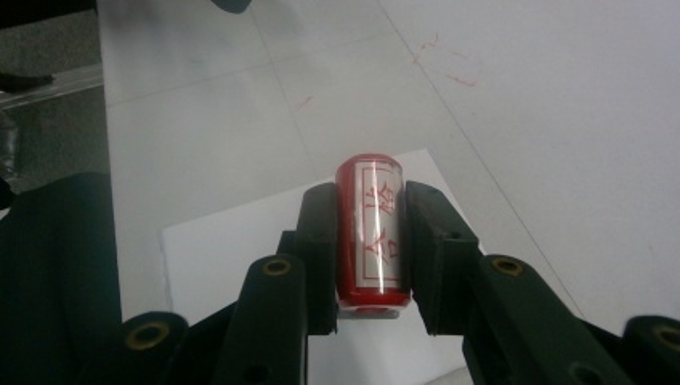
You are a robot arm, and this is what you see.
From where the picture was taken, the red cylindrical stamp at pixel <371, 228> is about 94 mm away.
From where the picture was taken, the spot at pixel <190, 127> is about 207 mm away.
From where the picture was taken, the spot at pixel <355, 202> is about 97 mm away.
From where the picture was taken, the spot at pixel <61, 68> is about 1029 mm away.
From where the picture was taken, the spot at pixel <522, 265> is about 71 mm away.
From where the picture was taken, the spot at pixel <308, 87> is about 222 mm away.
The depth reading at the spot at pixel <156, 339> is 57 mm.
